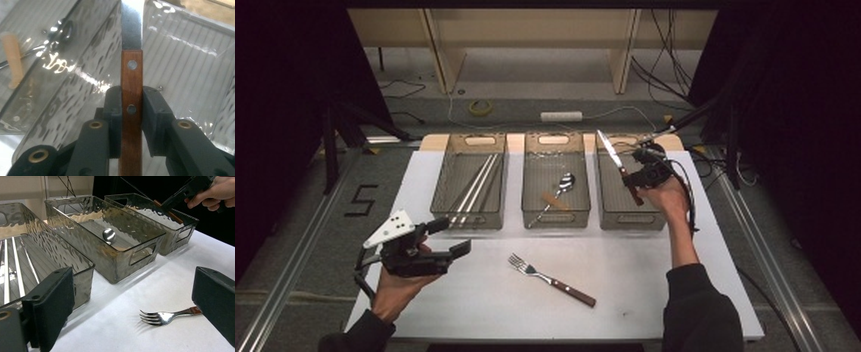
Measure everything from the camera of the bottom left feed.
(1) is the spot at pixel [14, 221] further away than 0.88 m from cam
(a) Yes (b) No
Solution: b
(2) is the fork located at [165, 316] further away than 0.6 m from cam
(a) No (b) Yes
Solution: a
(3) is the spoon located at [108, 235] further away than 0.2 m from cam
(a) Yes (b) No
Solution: a
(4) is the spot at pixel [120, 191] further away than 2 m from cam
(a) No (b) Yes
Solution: a
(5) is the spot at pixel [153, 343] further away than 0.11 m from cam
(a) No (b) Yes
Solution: b
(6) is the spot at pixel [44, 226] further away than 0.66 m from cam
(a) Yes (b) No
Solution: b
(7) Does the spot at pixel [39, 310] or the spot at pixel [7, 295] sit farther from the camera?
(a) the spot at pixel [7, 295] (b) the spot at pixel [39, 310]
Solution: a
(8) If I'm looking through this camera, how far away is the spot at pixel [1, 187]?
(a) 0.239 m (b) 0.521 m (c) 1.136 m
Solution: c
